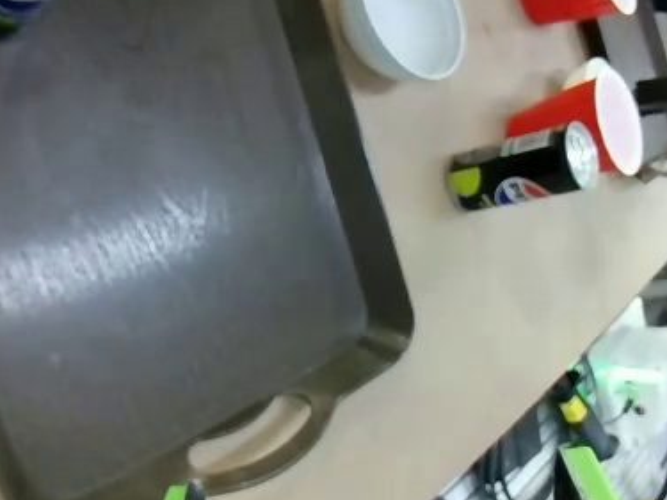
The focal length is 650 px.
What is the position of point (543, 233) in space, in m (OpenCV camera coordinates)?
(0.210, -0.015, 0.624)

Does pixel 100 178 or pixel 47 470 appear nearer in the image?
pixel 47 470

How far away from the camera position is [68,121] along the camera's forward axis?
1.012 feet

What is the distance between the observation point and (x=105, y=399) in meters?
0.31

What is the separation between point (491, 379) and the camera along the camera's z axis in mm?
534

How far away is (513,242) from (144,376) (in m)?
0.38

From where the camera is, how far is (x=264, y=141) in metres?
0.40

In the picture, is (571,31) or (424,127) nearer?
(424,127)

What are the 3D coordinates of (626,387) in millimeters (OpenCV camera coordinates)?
(477, 227, 964)

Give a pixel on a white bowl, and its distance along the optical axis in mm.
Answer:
(406, 9), 493 mm

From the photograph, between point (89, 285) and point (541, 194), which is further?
point (541, 194)

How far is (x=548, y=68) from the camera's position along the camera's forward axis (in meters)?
0.68

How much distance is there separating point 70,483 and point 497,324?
381 millimetres

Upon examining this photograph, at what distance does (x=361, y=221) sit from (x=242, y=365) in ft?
0.42

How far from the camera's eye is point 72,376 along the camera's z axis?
29.8 centimetres

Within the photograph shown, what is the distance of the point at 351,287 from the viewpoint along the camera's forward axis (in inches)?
17.12

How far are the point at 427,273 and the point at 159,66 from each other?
256 mm

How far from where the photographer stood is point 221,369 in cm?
35.9
